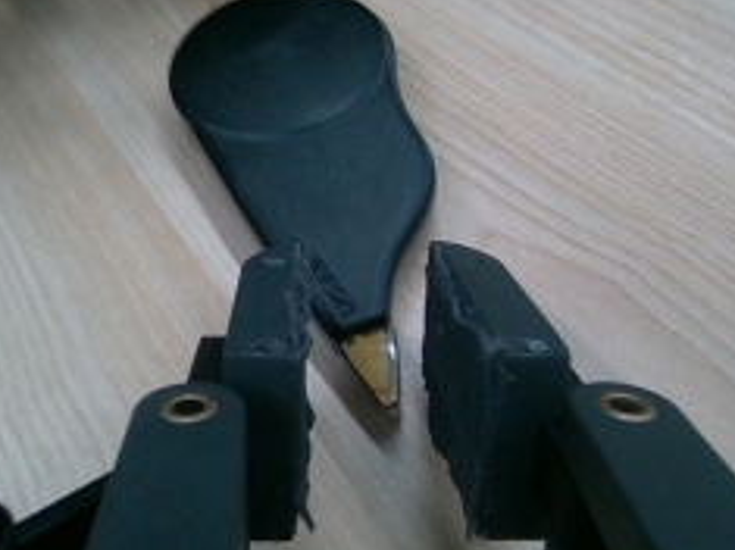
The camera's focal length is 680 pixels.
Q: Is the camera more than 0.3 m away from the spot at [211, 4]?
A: No.
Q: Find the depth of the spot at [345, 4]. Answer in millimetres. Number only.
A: 148
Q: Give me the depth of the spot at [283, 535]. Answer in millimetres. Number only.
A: 76
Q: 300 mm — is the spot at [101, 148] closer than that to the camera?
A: Yes.
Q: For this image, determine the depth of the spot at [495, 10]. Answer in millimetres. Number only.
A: 170
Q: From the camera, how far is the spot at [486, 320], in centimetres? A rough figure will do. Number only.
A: 8
